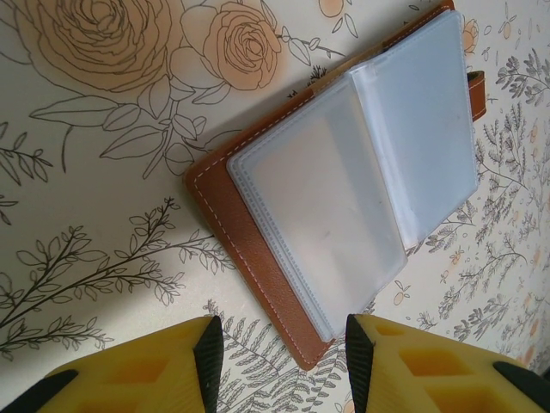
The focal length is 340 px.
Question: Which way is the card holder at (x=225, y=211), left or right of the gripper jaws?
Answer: Aligning the TCP with the card holder at (x=225, y=211) requires a shift to the left.

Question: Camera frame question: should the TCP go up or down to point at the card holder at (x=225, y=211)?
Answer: In the camera picture, the vertical way to aim at the card holder at (x=225, y=211) is up.

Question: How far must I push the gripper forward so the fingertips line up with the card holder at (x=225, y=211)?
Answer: In the pointing direction, the distance still to close between the jaws and the card holder at (x=225, y=211) is 27 mm.

